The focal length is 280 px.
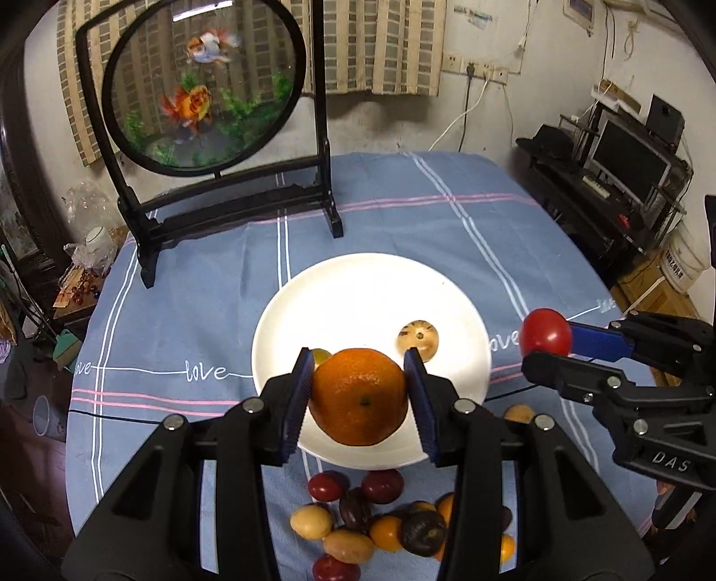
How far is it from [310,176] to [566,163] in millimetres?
1091

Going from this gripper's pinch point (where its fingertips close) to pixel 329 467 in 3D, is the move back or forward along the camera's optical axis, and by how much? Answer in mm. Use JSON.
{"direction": "forward", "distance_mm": 94}

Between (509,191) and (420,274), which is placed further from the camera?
(509,191)

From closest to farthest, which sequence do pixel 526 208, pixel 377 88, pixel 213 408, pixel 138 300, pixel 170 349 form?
1. pixel 213 408
2. pixel 170 349
3. pixel 138 300
4. pixel 526 208
5. pixel 377 88

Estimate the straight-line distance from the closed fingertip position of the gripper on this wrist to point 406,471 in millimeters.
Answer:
181

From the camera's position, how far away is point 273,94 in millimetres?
298

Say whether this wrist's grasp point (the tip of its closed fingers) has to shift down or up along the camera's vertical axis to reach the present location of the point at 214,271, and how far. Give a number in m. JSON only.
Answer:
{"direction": "up", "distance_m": 0.053}

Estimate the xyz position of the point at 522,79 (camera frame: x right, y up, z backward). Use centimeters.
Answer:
(74.6, 92.3, -81.2)

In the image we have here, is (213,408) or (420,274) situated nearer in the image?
(213,408)

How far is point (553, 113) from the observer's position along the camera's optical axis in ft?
3.047

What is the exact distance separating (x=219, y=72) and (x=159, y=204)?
0.745 ft

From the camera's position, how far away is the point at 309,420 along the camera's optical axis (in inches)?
9.64

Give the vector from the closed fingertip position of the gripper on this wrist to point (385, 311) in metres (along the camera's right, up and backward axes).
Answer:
(0.034, 0.001, -0.201)

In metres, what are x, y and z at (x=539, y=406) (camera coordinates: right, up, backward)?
(0.214, -0.145, -0.248)

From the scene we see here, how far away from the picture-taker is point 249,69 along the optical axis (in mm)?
257

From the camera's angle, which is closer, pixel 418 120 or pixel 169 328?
pixel 169 328

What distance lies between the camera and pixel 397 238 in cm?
42.0

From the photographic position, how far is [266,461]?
0.060 meters

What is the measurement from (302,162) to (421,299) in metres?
0.271

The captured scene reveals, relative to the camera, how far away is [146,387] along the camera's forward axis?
25.0 centimetres

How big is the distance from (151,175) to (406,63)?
107.4 centimetres

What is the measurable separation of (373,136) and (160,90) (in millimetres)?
909

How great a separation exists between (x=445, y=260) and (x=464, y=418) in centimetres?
34.0

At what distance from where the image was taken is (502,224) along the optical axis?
43.5 cm

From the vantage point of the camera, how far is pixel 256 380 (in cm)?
24.6

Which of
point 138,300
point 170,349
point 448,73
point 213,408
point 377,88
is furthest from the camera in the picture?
point 448,73

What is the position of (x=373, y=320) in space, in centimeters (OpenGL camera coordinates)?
(1.9, -4.4, -32.4)
